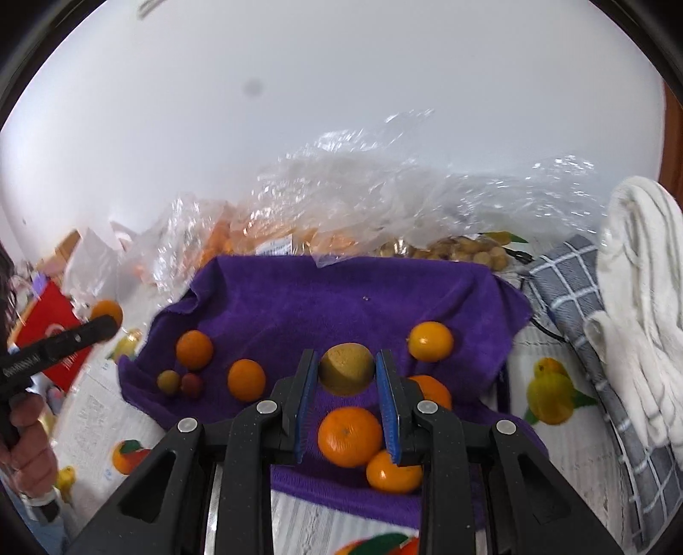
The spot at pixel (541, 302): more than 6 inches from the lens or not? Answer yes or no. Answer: yes
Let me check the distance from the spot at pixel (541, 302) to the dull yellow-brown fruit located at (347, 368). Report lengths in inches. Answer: The distance is about 8.6 inches.
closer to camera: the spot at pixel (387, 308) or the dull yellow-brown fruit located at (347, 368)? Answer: Closer: the dull yellow-brown fruit located at (347, 368)
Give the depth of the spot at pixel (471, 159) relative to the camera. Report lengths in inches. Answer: 10.4 inches.
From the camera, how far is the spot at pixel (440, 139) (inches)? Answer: 10.2 inches or so.
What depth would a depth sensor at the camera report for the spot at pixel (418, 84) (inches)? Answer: Looks like 8.8 inches.
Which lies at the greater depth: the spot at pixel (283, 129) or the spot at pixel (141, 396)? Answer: The spot at pixel (283, 129), by depth.
